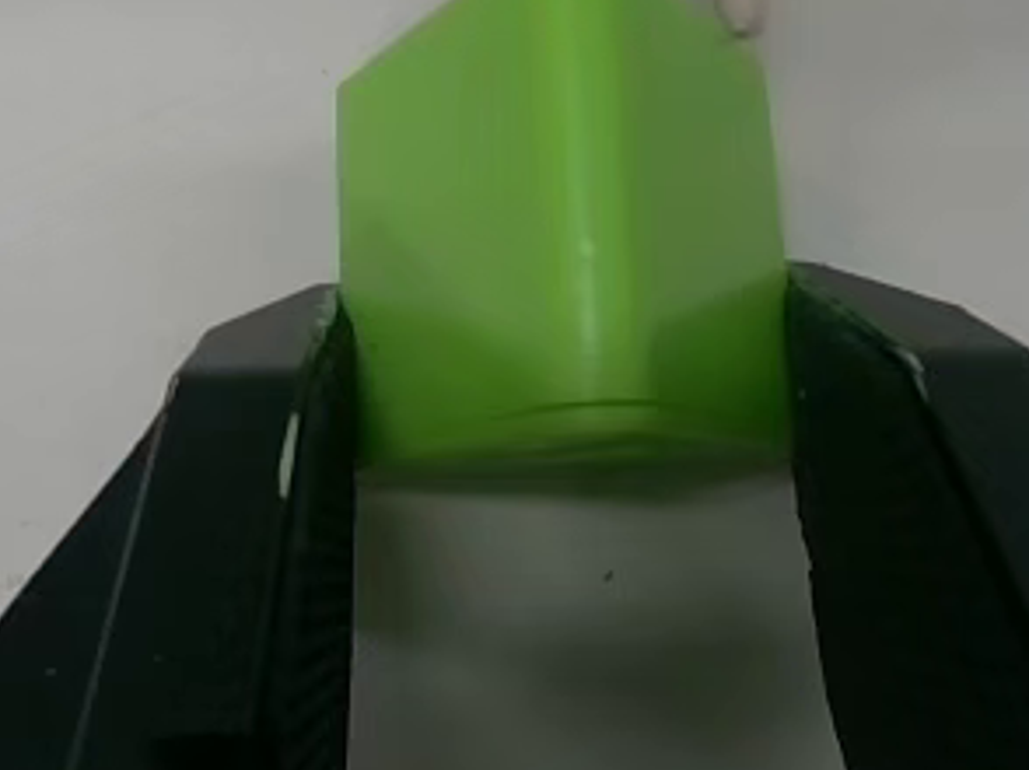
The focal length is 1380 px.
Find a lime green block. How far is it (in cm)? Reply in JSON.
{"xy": [561, 243], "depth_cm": 8.1}
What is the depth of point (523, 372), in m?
0.081
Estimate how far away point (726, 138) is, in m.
0.094
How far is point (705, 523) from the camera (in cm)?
9.9
